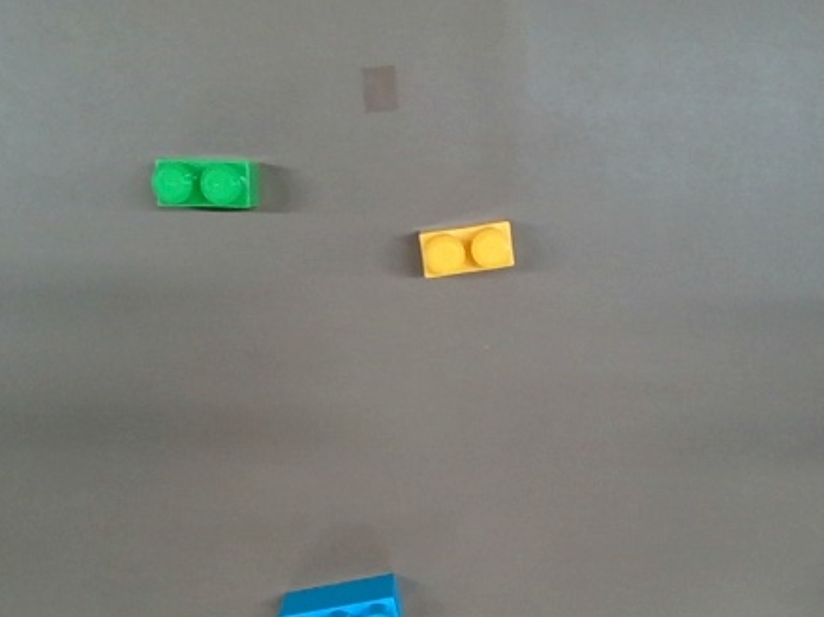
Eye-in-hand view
<question>Would the right arm have the shorter reach to the green brick located at (184, 182), if arms stood at the photo's left and right edges? Answer in JSON.</question>
<answer>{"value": "no"}</answer>
<question>If the arm picks up the green brick located at (184, 182) and sets it down on the yellow block located at (481, 248), is its sideways motion in the image leftward? Answer in JSON.</question>
<answer>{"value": "no"}</answer>
